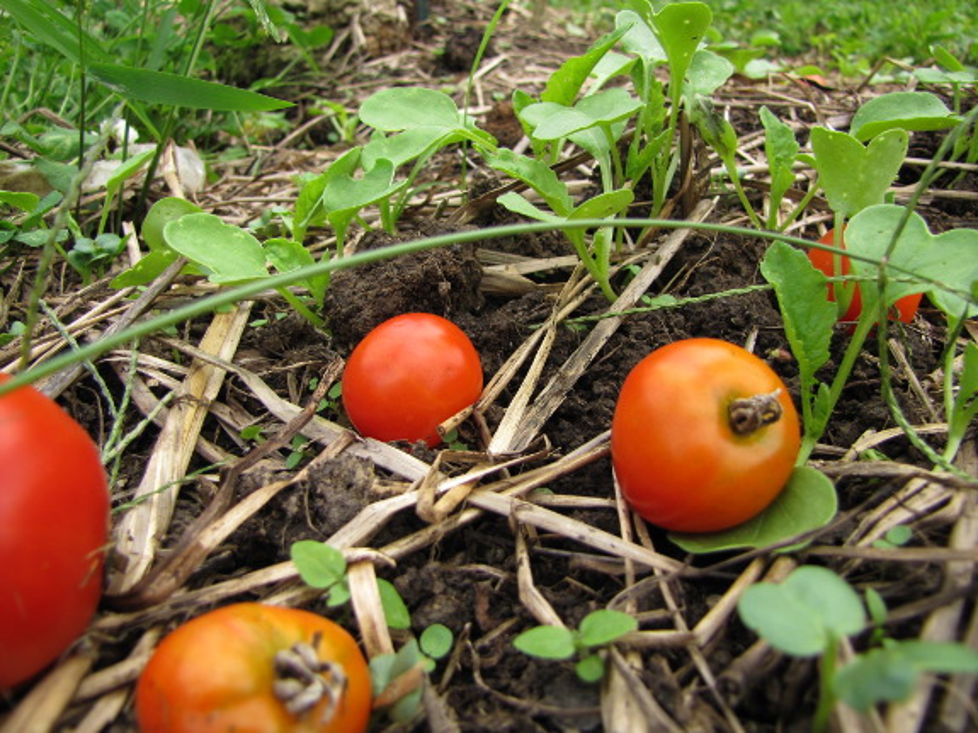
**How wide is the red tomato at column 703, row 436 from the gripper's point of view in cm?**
3.0

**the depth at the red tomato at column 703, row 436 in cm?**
16.3

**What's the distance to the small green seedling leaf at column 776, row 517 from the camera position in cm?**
16.8

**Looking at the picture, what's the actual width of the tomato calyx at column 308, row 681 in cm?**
1.1

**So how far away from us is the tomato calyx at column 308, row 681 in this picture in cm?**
14.2

